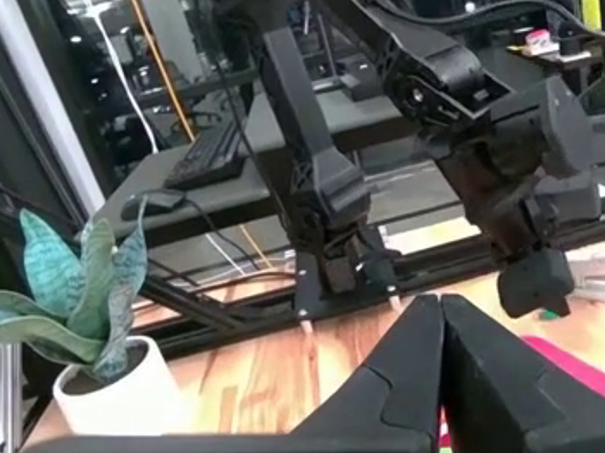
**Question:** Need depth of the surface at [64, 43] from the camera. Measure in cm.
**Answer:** 361.3 cm

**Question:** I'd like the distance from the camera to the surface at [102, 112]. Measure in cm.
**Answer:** 372.9 cm

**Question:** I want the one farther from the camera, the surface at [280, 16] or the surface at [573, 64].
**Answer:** The surface at [573, 64]

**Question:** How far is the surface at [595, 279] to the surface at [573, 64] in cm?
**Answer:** 190.1 cm

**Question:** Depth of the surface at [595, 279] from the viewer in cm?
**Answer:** 53.0 cm

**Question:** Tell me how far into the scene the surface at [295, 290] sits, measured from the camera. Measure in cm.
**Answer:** 72.5 cm

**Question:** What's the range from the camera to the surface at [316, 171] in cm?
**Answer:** 60.2 cm

